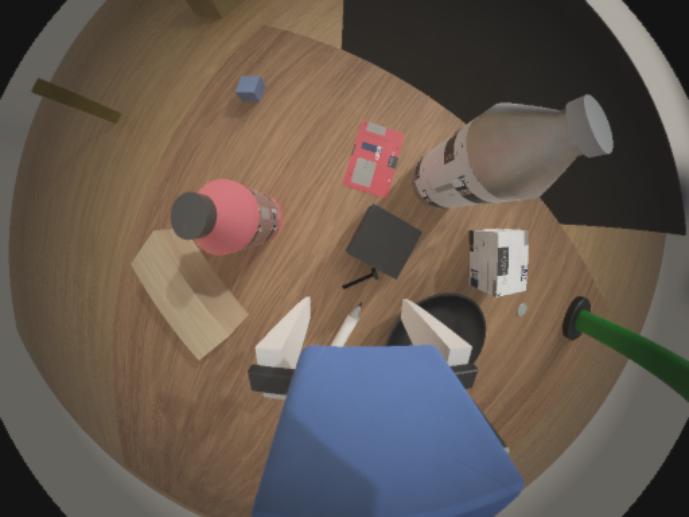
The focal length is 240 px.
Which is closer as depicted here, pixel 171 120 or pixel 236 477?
pixel 236 477

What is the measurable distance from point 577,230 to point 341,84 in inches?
69.00

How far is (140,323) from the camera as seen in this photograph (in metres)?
0.27

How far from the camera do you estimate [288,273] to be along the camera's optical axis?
10.68 inches

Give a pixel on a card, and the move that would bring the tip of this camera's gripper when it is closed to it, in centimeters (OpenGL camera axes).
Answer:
[373,159], offset (2.5, 14.9, -9.5)

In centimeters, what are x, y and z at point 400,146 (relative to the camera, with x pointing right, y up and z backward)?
(6.6, 13.4, -25.4)

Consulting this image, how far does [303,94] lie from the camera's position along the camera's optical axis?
24.0 cm

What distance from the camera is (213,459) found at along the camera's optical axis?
32.3cm

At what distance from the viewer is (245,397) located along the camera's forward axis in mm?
296

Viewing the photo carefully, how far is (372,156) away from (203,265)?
9.43 inches

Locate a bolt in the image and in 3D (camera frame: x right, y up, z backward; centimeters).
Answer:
(362, 279), at (2.1, -2.4, -26.6)

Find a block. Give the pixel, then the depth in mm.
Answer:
(384, 241), 233 mm

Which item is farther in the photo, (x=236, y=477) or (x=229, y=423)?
(x=236, y=477)

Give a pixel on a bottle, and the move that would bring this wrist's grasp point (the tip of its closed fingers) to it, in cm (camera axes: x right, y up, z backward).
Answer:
(226,217), offset (-8.8, 6.2, 1.6)

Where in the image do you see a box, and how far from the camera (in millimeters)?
(498, 260), 215 millimeters

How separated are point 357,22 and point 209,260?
2.066ft

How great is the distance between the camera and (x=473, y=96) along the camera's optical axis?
0.43 meters

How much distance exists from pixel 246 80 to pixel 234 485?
79.9 centimetres

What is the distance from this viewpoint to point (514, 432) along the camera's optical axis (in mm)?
345

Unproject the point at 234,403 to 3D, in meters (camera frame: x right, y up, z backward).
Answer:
(-0.174, -0.230, -0.297)

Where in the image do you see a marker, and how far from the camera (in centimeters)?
(347,327), 26.9 centimeters

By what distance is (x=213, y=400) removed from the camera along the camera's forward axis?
0.972ft

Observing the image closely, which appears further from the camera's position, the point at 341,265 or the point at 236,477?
the point at 236,477
